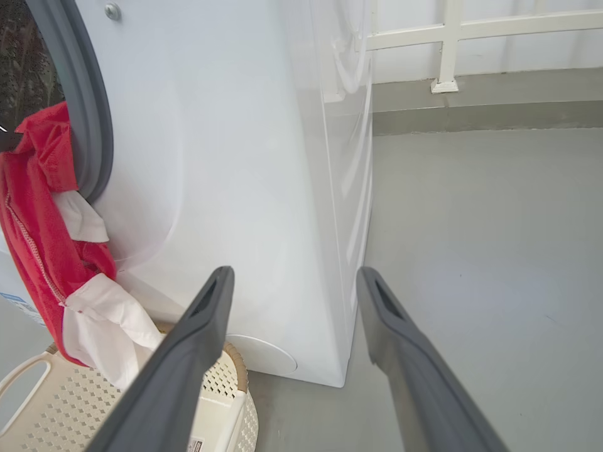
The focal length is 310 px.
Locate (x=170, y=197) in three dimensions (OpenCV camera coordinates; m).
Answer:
(-0.104, -0.022, 0.240)

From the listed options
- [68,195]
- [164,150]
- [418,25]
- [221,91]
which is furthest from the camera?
[418,25]

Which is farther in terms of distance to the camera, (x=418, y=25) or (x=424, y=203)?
(x=418, y=25)

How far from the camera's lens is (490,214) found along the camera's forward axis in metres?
0.643

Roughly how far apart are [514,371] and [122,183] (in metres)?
0.509

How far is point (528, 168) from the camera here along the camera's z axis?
29.15 inches

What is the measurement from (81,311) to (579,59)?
1.391m

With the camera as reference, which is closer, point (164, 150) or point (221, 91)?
point (221, 91)

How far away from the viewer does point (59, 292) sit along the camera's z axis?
0.261 meters

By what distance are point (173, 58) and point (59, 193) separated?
0.170m

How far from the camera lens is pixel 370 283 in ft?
0.330

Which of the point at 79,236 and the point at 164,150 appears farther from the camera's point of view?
the point at 79,236

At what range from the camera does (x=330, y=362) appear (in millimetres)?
345

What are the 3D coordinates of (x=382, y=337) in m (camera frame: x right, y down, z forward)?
(0.022, 0.031, 0.084)

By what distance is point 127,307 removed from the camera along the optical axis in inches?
11.31

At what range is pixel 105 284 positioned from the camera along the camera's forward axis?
28.0 centimetres

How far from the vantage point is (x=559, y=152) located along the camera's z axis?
0.772 m

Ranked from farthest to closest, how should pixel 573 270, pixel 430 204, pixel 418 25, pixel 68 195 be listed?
pixel 418 25 → pixel 430 204 → pixel 573 270 → pixel 68 195

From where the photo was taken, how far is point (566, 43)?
0.960 meters

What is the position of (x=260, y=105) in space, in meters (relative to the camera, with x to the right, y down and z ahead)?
(-0.022, -0.063, 0.165)

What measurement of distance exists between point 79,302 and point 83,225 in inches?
2.86

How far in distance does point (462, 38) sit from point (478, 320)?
814mm

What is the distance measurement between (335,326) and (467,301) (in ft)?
0.973
